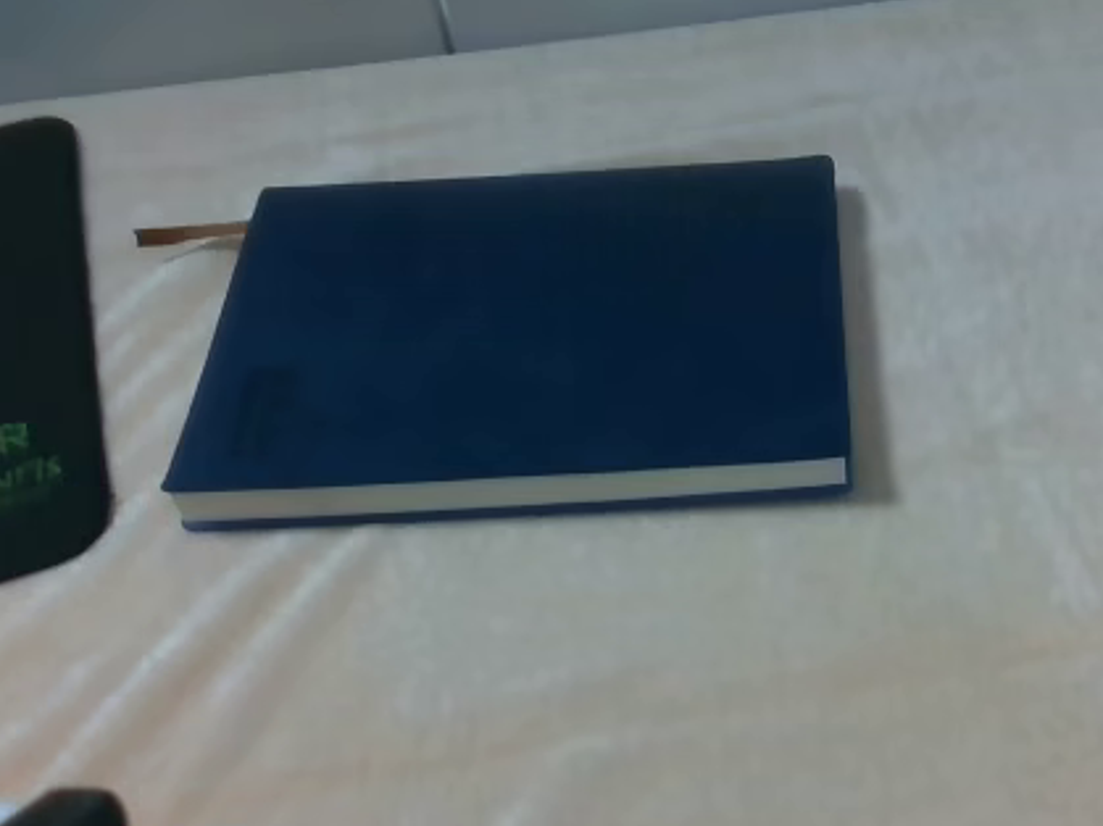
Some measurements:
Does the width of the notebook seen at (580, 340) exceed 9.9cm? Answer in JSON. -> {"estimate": true}
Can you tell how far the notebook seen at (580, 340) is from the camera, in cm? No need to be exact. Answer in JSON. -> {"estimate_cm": 52}
